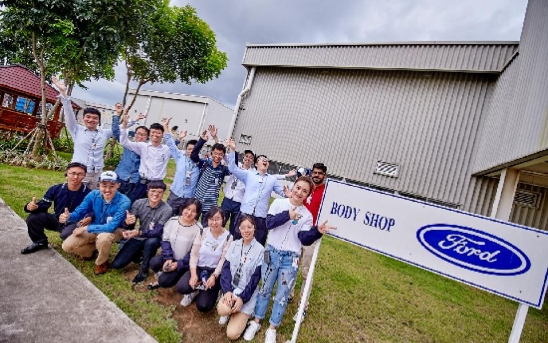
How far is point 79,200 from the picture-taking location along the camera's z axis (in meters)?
4.37

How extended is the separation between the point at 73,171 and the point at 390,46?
36.3ft

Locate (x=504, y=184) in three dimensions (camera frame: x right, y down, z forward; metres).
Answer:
(5.75, 0.32, 6.77)

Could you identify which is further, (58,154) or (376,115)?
(58,154)

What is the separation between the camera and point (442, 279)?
7.77 m

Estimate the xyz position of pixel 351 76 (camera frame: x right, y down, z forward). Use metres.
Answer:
(3.33, -4.04, 11.62)

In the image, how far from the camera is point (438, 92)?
32.4 feet

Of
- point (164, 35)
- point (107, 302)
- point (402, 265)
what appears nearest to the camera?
point (107, 302)

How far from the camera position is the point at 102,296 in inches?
128

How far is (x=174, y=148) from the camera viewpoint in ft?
17.7

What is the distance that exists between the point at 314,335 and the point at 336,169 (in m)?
8.56

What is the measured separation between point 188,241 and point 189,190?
5.03 ft

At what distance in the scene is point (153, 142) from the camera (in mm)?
5316

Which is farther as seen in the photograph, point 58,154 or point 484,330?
point 58,154

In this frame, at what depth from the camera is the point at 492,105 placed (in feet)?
28.6

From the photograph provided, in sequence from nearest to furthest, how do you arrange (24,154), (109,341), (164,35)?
(109,341) → (24,154) → (164,35)

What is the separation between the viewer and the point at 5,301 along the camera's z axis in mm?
2783

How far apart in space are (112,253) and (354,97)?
1023 cm

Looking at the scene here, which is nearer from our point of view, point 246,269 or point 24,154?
point 246,269

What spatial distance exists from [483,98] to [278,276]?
981cm

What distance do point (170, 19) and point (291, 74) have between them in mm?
6682

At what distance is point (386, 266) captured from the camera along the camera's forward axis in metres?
7.93

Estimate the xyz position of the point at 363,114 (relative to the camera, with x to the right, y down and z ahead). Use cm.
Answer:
(371, -234, 1123)
